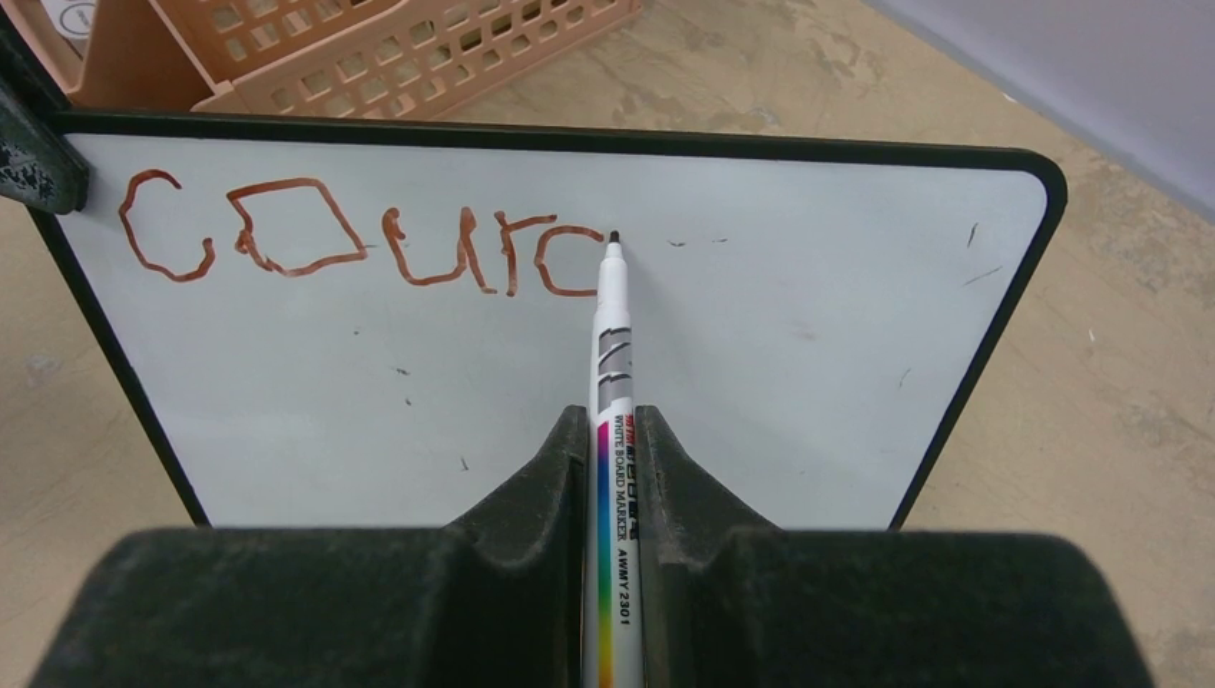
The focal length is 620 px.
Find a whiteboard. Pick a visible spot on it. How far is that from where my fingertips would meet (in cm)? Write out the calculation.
Where the fingertips would meet: at (612, 418), depth ≈ 15.0 cm
Whiteboard: at (347, 390), depth ≈ 21.3 cm
Forward = object depth - fingertip depth = 21.3 - 15.0 = 6.3 cm
Right of the fingertips ≈ -9.2 cm
Down from the fingertips ≈ -0.3 cm
Straight-line distance = sqrt(forward^2 + right^2 + down^2) = sqrt(6.3^2 + (-9.2)^2 + (-0.3)^2) = 11.2 cm
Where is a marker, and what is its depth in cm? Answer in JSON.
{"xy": [613, 565], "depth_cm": 10.8}
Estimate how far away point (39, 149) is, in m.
0.152
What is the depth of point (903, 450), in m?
0.247
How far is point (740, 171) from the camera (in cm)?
17.9
